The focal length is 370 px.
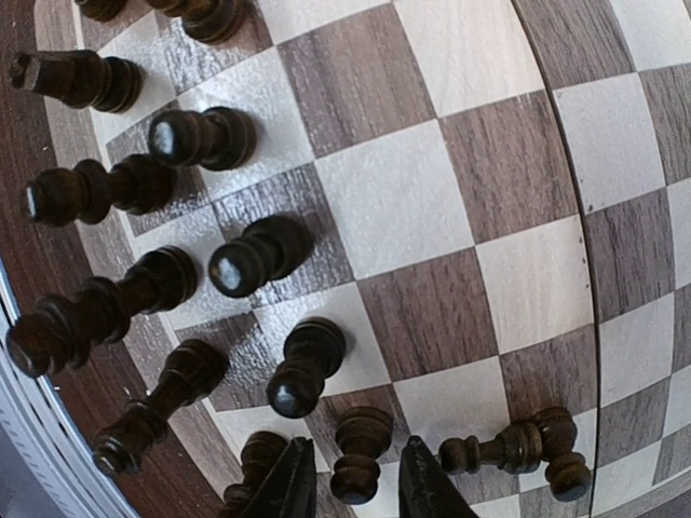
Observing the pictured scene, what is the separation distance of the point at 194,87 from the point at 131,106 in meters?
0.02

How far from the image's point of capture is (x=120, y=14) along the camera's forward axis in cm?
7.9

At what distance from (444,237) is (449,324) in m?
0.02

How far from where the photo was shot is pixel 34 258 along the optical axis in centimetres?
13.7

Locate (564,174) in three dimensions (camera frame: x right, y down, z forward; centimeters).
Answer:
(5.0, -1.9, 7.5)

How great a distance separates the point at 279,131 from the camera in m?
0.08

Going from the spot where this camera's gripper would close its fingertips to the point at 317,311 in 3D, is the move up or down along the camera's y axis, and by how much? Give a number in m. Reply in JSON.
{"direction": "up", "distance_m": 0.040}

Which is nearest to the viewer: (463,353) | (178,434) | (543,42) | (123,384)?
(543,42)

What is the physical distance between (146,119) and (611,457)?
0.18 m

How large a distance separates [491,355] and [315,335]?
0.150 ft

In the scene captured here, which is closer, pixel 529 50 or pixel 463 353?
pixel 529 50

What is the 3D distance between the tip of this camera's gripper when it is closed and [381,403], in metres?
0.02

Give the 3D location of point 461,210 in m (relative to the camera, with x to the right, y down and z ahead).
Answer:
(0.025, -0.010, 0.081)

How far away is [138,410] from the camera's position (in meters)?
0.07

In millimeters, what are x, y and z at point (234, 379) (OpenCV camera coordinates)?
(-35, 37, 103)

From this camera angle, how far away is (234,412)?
10.6 cm

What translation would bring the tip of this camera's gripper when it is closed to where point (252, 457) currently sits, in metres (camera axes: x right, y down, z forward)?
(-0.032, 0.007, 0.006)

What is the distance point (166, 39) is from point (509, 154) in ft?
0.31

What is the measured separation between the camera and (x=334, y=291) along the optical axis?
0.297 ft

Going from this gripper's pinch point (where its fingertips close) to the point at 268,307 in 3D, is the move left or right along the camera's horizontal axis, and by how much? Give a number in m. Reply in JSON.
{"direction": "left", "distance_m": 0.023}

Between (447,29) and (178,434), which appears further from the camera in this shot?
(178,434)

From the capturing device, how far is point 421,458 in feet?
0.25

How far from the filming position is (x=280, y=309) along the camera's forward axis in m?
0.09

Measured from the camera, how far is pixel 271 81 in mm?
80

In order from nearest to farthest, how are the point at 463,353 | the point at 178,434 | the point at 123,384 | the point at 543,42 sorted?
1. the point at 543,42
2. the point at 463,353
3. the point at 178,434
4. the point at 123,384

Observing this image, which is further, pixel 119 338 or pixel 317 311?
pixel 317 311

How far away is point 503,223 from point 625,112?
0.04 metres
